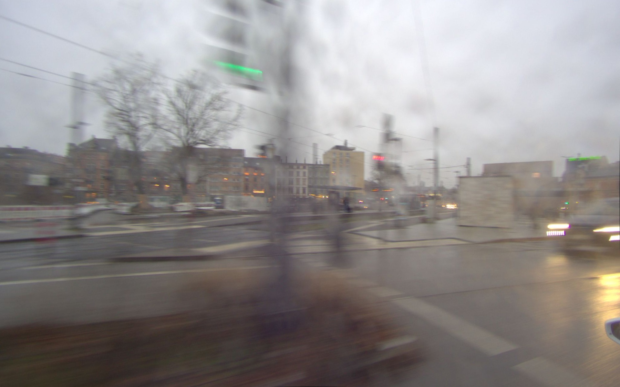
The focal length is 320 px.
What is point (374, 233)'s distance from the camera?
13550 mm

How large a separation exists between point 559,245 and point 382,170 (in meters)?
6.01

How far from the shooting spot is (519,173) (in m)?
49.2

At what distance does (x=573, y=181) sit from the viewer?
1977 centimetres

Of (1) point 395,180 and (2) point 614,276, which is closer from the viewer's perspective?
(2) point 614,276

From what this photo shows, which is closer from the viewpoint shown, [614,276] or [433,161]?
[614,276]

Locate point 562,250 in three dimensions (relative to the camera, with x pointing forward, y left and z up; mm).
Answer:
(9986, -7846, -1659)

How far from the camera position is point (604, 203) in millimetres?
9388

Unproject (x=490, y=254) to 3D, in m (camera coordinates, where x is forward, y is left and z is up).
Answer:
(18.03, -10.13, -3.20)

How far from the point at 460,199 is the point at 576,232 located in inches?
362

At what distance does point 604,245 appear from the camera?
932 centimetres

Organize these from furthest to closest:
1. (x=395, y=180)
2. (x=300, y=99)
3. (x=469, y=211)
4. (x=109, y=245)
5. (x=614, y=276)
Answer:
(x=469, y=211) → (x=395, y=180) → (x=109, y=245) → (x=614, y=276) → (x=300, y=99)

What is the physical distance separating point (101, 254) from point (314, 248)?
19.3 ft

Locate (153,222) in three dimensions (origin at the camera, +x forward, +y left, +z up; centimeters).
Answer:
(1599, 800, -128)

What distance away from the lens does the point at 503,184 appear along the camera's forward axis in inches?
701

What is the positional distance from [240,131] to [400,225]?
9542mm

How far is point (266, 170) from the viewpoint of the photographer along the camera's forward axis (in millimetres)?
11681

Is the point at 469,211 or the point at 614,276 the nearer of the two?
the point at 614,276

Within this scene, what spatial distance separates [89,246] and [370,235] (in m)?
9.67

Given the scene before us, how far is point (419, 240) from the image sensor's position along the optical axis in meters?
12.0

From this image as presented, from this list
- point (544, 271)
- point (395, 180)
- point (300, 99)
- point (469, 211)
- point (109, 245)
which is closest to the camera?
point (300, 99)

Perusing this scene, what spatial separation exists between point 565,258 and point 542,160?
4876 cm

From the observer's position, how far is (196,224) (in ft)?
58.4
